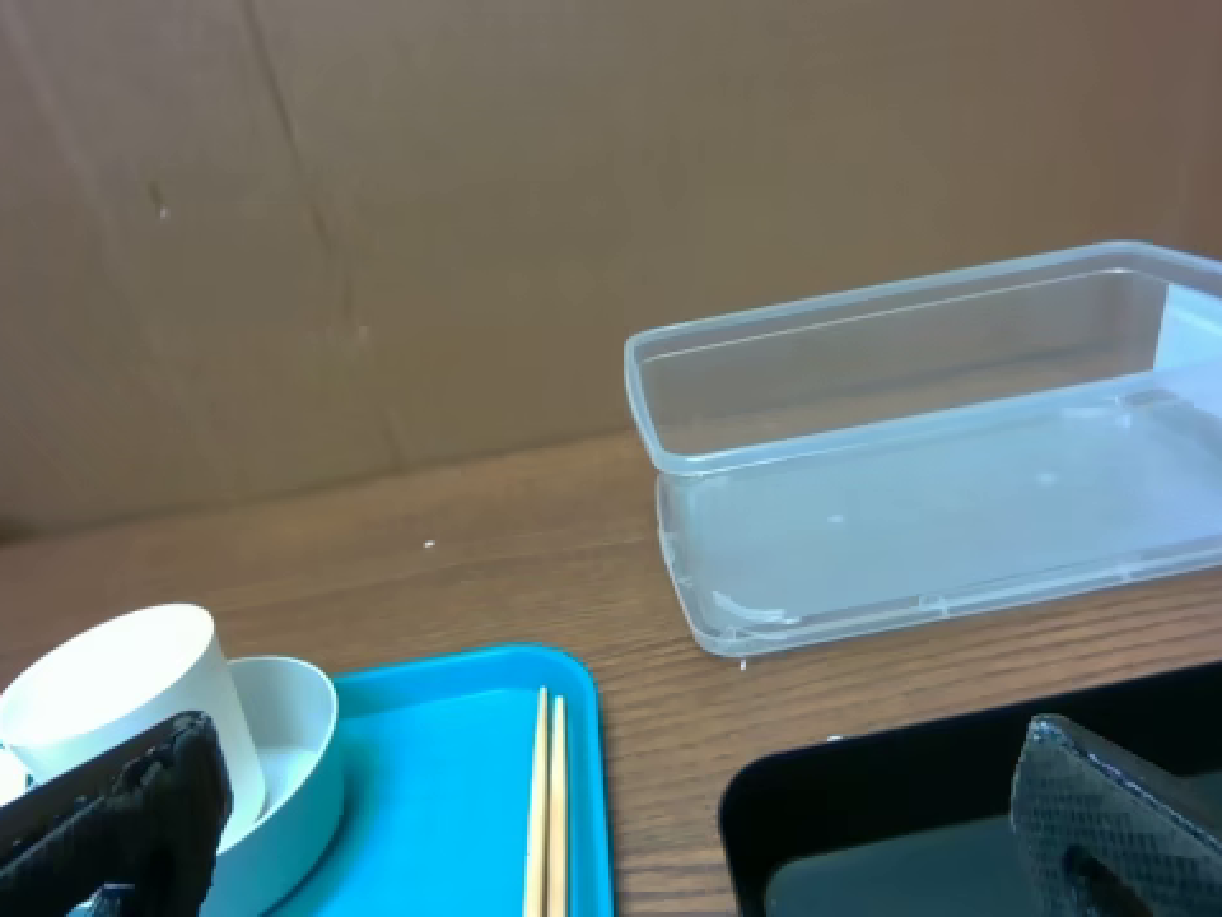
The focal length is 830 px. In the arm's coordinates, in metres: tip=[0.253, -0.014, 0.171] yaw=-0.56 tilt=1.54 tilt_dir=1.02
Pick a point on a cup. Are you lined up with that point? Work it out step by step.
Cup: at (133, 673)
Spot straight below the gripper: below the image
Offset right in the image ≈ -0.197 m
Offset up in the image ≈ 0.161 m
Image right, in the arm's axes = (cos(yaw), sin(yaw)) = (cos(-0.56), sin(-0.56)) = (0.847, -0.531)
Image up, in the arm's axes = (-sin(yaw), cos(yaw)) = (0.531, 0.847)
Move = offset right × image right + offset up × image up = -0.197 × (0.847, -0.531) + 0.161 × (0.531, 0.847) = (-0.081, 0.241) m
New position = tip + move = (0.253, -0.014) + (-0.081, 0.241) = (0.172, 0.227) m
Length of the move = √((-0.081)² + 0.241²) = 0.254 m
Lined up (within 0.02 m)? 0.254 ≥ 0.02, so no
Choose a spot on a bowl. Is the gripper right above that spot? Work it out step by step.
Bowl: at (286, 691)
Spot straight below the gripper: below the image
Offset right in the image ≈ -0.173 m
Offset up in the image ≈ 0.200 m
Image right, in the arm's axes = (cos(yaw), sin(yaw)) = (cos(-0.56), sin(-0.56)) = (0.847, -0.531)
Image up, in the arm's axes = (-sin(yaw), cos(yaw)) = (0.531, 0.847)
Move = offset right × image right + offset up × image up = -0.173 × (0.847, -0.531) + 0.200 × (0.531, 0.847) = (-0.040, 0.261) m
New position = tip + move = (0.253, -0.014) + (-0.040, 0.261) = (0.213, 0.247) m
Length of the move = √((-0.040)² + 0.261²) = 0.264 m
Lined up (within 0.02 m)? 0.264 ≥ 0.02, so no
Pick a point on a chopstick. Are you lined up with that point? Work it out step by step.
Chopstick: at (548, 801)
Spot straight below the gripper: below the image
Offset right in the image ≈ -0.061 m
Offset up in the image ≈ 0.157 m
Image right, in the arm's axes = (cos(yaw), sin(yaw)) = (cos(-0.56), sin(-0.56)) = (0.847, -0.531)
Image up, in the arm's axes = (-sin(yaw), cos(yaw)) = (0.531, 0.847)
Move = offset right × image right + offset up × image up = -0.061 × (0.847, -0.531) + 0.157 × (0.531, 0.847) = (0.032, 0.165) m
New position = tip + move = (0.253, -0.014) + (0.032, 0.165) = (0.285, 0.151) m
Length of the move = √(0.032² + 0.165²) = 0.168 m
Lined up (within 0.02 m)? 0.168 ≥ 0.02, so no
